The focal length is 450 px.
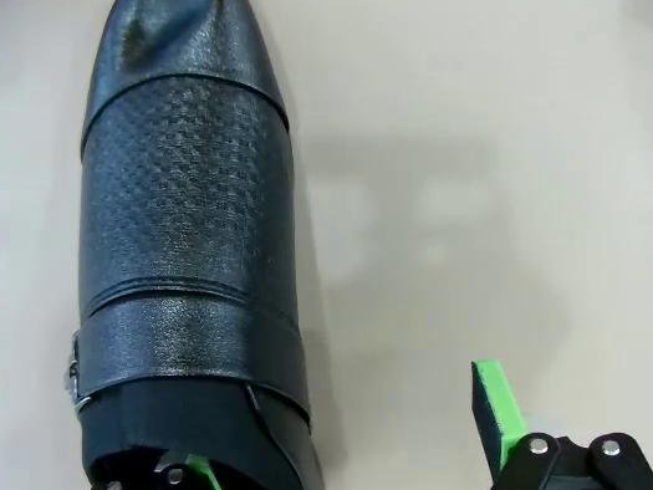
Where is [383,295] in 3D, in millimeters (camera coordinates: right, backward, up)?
(24, -189, -21)

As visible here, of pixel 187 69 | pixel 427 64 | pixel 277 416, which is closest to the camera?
pixel 277 416

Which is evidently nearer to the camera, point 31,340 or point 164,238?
point 164,238

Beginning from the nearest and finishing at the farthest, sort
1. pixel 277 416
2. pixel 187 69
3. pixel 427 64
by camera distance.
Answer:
1. pixel 277 416
2. pixel 187 69
3. pixel 427 64

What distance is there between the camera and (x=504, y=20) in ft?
0.57

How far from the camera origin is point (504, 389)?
11.7 centimetres

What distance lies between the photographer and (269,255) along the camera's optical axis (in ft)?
0.43

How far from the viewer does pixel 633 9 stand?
16.8cm

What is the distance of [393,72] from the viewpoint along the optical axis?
0.18 m

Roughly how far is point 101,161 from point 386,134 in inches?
4.33

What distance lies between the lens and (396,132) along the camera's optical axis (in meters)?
0.18

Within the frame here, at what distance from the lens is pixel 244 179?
13.2 centimetres

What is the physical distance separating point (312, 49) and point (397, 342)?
130 mm

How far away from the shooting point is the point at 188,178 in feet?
0.41

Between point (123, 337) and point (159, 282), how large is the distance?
0.058 ft

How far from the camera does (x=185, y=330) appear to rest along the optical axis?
0.11m

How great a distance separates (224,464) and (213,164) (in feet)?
0.27

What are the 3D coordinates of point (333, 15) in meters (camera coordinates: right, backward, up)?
(0.002, -0.175, 0.097)

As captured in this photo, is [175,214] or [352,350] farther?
[352,350]

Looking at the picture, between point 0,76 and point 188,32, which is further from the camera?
point 0,76

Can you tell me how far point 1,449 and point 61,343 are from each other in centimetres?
10.3

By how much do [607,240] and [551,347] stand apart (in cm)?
5.7

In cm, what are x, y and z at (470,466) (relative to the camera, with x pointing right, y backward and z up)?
(7.1, -19.8, -11.0)
